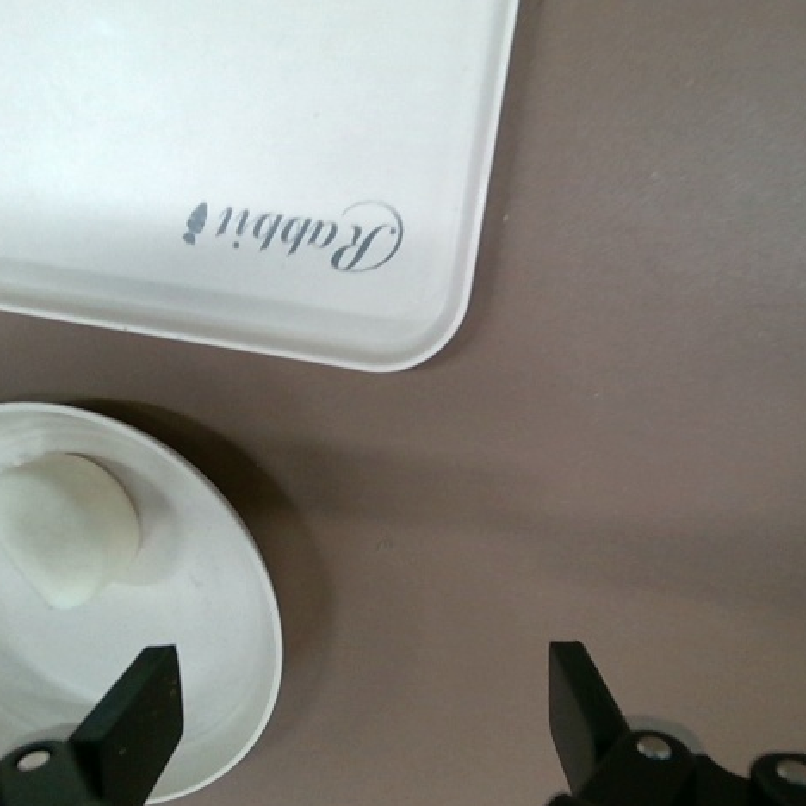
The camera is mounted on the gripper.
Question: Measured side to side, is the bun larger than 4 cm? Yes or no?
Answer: Yes

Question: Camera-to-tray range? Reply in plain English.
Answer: Somewhere near 25.6 cm.

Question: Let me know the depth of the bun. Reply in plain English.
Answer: Looks like 26.4 cm.

